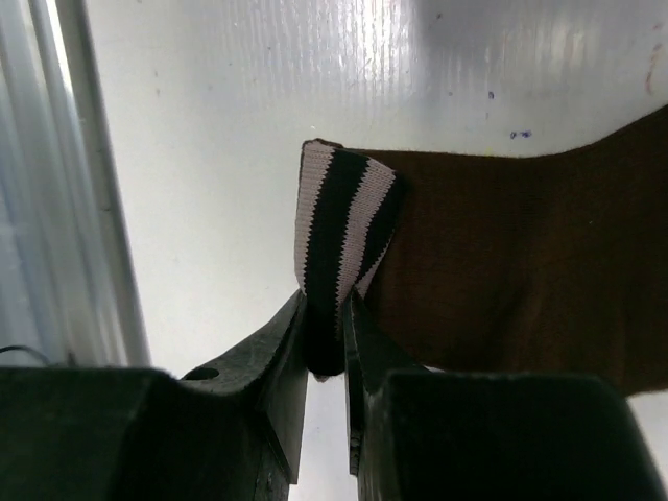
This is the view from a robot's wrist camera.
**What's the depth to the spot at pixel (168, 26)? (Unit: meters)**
0.168

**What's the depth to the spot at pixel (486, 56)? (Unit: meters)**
0.132

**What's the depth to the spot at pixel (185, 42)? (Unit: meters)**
0.167

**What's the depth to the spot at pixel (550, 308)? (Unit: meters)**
0.137

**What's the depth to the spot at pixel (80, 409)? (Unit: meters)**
0.033

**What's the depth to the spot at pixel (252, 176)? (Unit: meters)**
0.172

